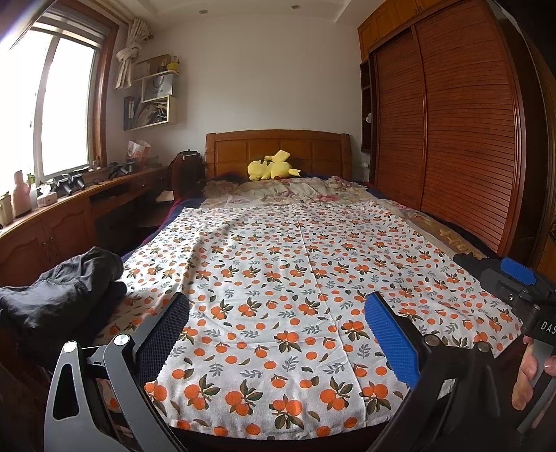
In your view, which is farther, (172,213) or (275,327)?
(172,213)

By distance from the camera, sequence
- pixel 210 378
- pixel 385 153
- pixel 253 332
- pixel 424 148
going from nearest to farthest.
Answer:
pixel 210 378, pixel 253 332, pixel 424 148, pixel 385 153

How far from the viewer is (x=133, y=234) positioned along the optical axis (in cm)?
122.3

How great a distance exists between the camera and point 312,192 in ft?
5.350

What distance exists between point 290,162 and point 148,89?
1.727 metres

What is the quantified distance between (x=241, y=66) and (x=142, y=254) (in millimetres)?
2089

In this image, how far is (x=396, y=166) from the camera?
1.416 meters

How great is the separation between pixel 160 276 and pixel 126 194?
1144 mm

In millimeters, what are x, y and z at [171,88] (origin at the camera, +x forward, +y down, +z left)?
(1562, -1440, 1035)

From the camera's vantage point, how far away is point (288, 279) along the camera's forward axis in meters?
0.593

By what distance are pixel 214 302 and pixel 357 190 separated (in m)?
1.512

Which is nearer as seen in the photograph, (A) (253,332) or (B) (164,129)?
(A) (253,332)

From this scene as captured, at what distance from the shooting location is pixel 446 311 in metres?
0.377

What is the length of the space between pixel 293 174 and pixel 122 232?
56.90 inches

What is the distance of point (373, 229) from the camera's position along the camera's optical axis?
914 mm

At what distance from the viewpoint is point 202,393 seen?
249mm

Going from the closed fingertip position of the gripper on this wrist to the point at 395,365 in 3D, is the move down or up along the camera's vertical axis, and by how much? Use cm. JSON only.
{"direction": "down", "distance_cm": 2.2}

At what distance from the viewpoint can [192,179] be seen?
5.316 ft

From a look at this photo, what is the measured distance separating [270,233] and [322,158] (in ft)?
4.753

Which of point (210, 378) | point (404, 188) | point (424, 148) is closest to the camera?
point (210, 378)

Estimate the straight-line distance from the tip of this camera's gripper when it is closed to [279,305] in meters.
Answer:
0.377

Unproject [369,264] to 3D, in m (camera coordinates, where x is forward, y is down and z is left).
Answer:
(0.649, 0.097, -0.305)

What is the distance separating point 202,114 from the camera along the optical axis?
1.879 metres

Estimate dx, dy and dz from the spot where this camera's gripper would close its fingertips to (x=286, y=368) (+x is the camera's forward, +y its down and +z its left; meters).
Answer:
(0.188, 0.196, -0.017)

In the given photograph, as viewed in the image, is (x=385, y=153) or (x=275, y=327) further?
(x=385, y=153)

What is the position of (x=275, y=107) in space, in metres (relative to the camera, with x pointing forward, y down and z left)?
(1.911, -1.296, 0.015)

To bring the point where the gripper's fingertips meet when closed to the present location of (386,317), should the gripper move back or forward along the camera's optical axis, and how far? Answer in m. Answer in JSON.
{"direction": "back", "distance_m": 0.044}
